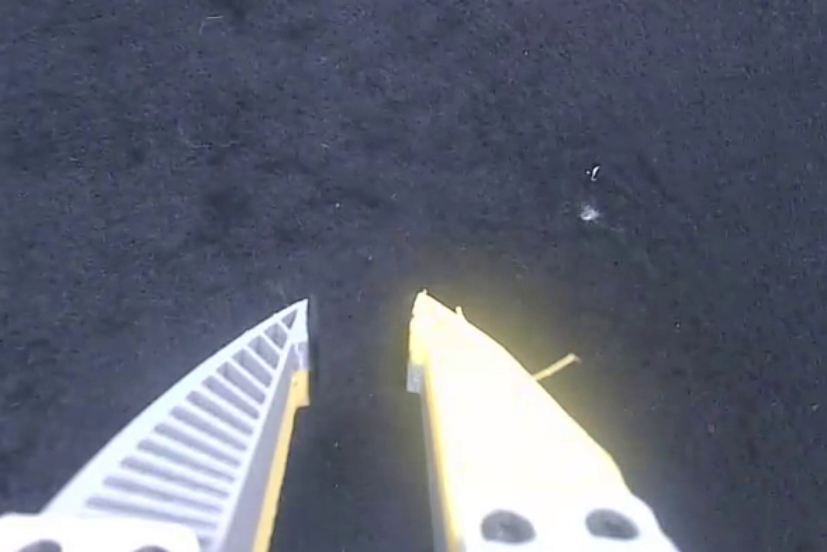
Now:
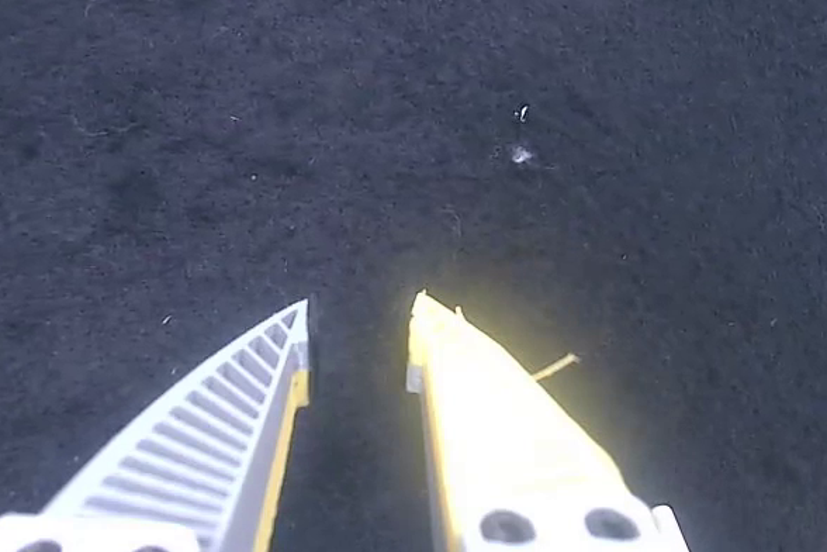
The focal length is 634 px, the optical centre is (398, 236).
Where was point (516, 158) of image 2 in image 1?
[584, 216]
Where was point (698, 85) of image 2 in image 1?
[761, 164]
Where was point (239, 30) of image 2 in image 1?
[338, 62]
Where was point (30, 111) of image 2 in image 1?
[141, 118]
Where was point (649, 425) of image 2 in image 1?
[688, 497]
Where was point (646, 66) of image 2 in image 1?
[713, 140]
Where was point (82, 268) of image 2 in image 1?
[173, 273]
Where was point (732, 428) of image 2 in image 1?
[767, 509]
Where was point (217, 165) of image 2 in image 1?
[305, 189]
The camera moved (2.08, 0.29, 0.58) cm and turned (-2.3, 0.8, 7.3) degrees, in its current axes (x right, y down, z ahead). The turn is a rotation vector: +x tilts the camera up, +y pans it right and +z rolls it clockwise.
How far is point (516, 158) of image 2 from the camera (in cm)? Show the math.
In image 1: (584, 216)
Lens distortion: small
With the camera's turn undone = (584, 216) rotated by (2.3, -0.8, -7.3) degrees = (569, 168)
Disparity in x = 569 - 516 = 53 px
Pixels from centre = 569 - 398 = 171 px
Depth = (focal length × move right - pixels from centre × move ahead) / disparity = (634 × 2.08 - 171 × 0.58) / 53 = (1318.72 - 99.18) / 53 = 1219.54 / 53 = 23.0 cm
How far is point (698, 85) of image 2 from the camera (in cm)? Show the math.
In image 1: (761, 164)
Lens distortion: small
With the camera's turn undone = (761, 164) rotated by (2.3, -0.8, -7.3) degrees = (738, 94)
Disparity in x = 738 - 698 = 40 px
Pixels from centre = 738 - 398 = 340 px
Depth = (focal length × move right - pixels from centre × move ahead) / disparity = (634 × 2.08 - 340 × 0.58) / 40 = (1318.72 - 197.2) / 40 = 1121.52 / 40 = 28.0 cm
